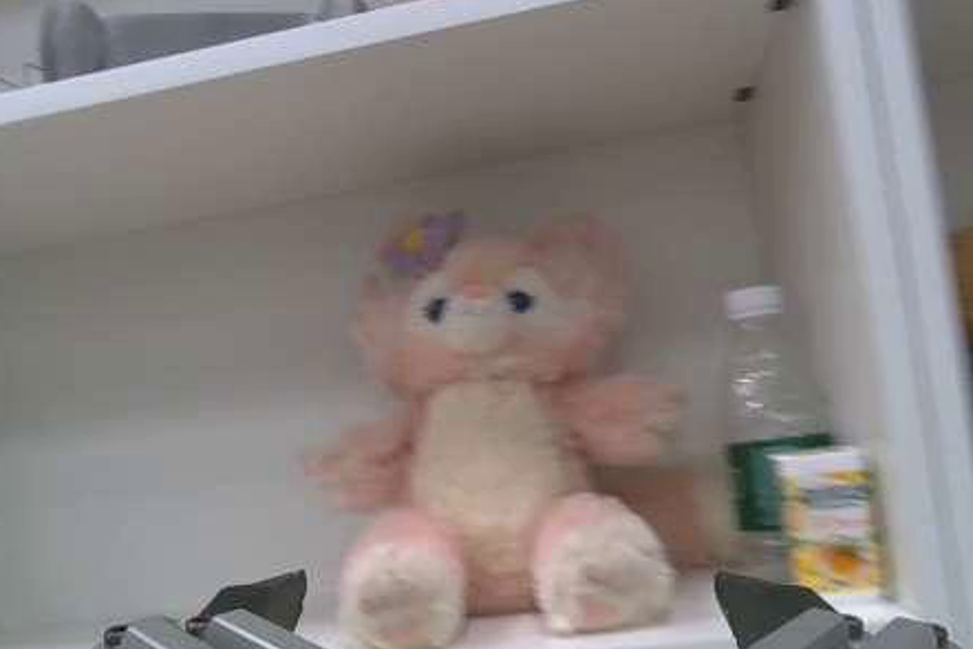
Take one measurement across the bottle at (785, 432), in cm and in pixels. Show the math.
True span ≈ 5.8 cm
Edge pixels: (726, 432), (828, 432)
Span in the image = 828 - 726 = 102 px
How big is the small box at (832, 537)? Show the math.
True span ≈ 7.4 cm
Edge pixels: (821, 449), (840, 591)
Span in the image = sqrt((840 - 821)^2 + (591 - 449)^2) = 143 px
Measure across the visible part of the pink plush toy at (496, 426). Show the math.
True span ≈ 24.2 cm
Edge pixels: (475, 238), (517, 609)
Span in the image = sqrt((517 - 475)^2 + (609 - 238)^2) = 373 px
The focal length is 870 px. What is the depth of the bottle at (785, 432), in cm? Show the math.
Depth = focal length * true span / span in the image = 870 * 5.8 / 102 = 49.5 cm
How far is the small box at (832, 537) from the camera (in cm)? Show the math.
Depth = focal length * true span / span in the image = 870 * 7.4 / 143 = 45.0 cm
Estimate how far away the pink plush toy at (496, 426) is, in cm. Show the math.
Depth = focal length * true span / span in the image = 870 * 24.2 / 373 = 56.4 cm
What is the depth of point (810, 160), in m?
0.478
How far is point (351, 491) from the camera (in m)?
0.565
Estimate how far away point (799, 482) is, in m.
0.449
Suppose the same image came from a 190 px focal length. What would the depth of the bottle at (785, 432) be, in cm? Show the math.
Depth = focal length * true span / span in the image = 190 * 5.8 / 102 = 10.8 cm
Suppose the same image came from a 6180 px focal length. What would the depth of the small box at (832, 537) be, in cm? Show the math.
Depth = focal length * true span / span in the image = 6180 * 7.4 / 143 = 319.8 cm
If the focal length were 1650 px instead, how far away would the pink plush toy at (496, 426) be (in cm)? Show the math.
Depth = focal length * true span / span in the image = 1650 * 24.2 / 373 = 107.1 cm
